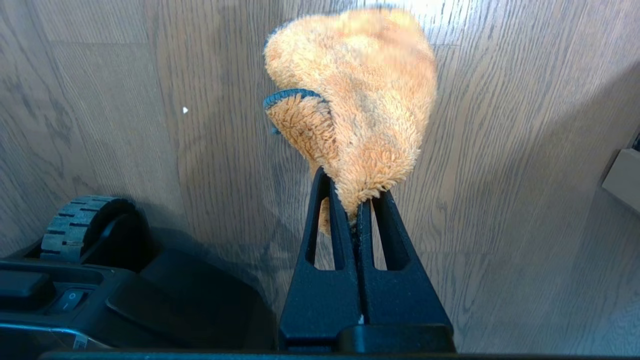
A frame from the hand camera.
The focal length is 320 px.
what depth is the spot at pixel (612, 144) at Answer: The spot at pixel (612, 144) sits about 17in away.
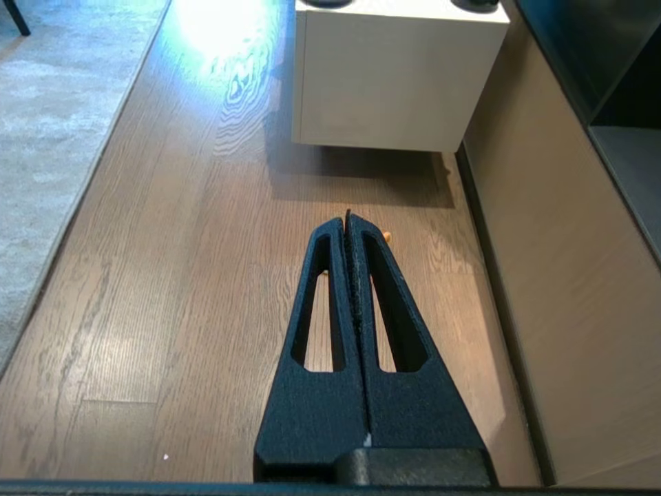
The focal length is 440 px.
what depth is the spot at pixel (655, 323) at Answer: The spot at pixel (655, 323) sits about 21in away.
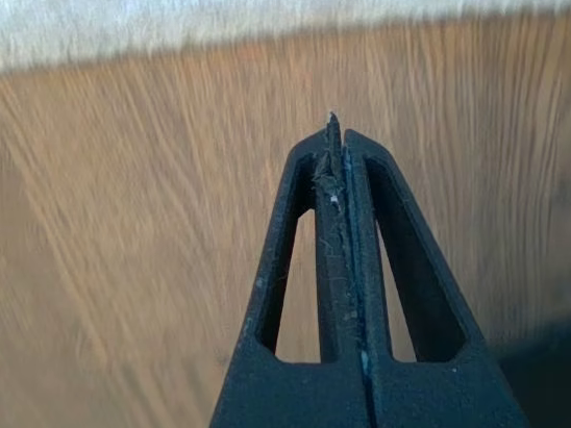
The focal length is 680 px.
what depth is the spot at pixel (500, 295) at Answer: The spot at pixel (500, 295) sits about 22in away.
